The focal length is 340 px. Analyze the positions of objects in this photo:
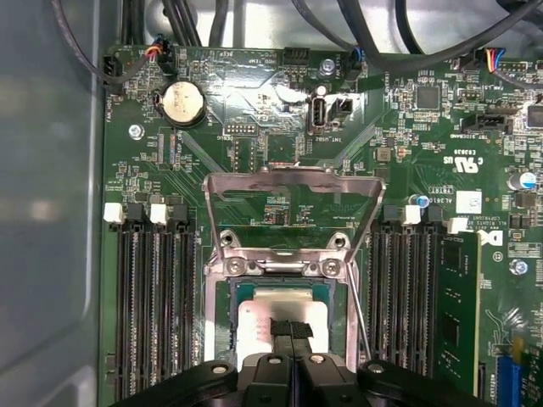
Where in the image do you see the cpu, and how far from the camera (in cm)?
(254,309), 16.1 cm

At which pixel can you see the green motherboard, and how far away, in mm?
[254,144], 170 mm

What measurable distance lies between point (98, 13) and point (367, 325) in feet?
0.67

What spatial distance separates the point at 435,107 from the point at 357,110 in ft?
0.13

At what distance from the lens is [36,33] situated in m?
0.12

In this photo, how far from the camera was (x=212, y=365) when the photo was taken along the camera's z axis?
107 millimetres

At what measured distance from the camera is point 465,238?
0.15m

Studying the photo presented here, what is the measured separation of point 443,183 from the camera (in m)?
0.17

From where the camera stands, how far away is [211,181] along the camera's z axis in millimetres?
111

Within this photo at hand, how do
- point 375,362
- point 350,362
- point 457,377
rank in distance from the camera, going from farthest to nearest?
point 350,362 > point 457,377 > point 375,362

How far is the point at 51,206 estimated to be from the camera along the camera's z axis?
5.20 inches

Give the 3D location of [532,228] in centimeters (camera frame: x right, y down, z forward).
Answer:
(13.6, 1.0, 17.2)

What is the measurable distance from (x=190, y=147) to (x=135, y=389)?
12.4 cm

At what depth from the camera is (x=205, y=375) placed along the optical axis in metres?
0.10

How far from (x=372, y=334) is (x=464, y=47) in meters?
0.15

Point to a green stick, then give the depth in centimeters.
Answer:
[454, 297], 15.2 centimeters

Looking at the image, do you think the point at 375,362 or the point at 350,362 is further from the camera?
the point at 350,362

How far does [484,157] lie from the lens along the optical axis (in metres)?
0.17

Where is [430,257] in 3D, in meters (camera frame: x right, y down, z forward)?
(0.080, 0.025, 0.168)

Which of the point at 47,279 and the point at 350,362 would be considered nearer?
the point at 47,279
